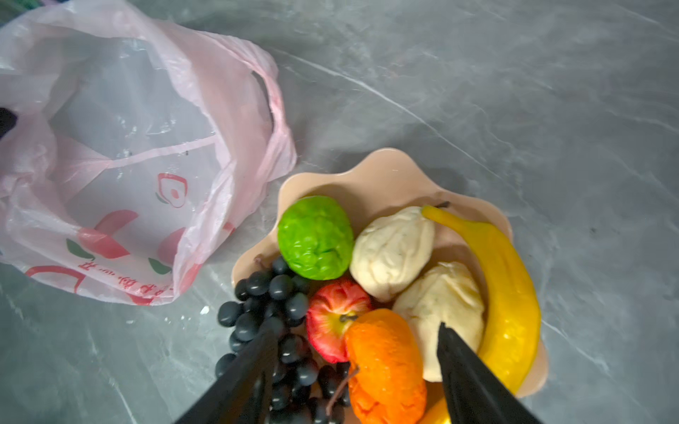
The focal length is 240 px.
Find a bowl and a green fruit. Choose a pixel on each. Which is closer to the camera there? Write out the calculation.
Bowl: at (385, 184), depth ≈ 22.3 cm
Green fruit: at (314, 227), depth ≈ 18.7 cm
Compare the depths: 18.7 < 22.3
Answer: green fruit
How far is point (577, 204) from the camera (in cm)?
22.3
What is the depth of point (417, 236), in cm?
19.3
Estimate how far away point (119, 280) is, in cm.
25.2
